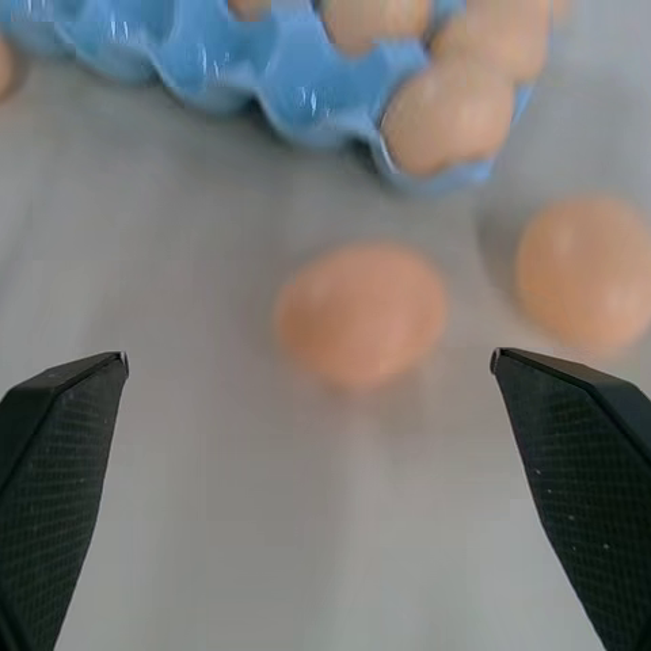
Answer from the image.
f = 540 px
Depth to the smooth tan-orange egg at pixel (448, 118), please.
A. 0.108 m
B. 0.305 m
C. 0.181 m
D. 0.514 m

C. 0.181 m

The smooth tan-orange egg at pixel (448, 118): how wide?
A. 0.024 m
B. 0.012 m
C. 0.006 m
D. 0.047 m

D. 0.047 m

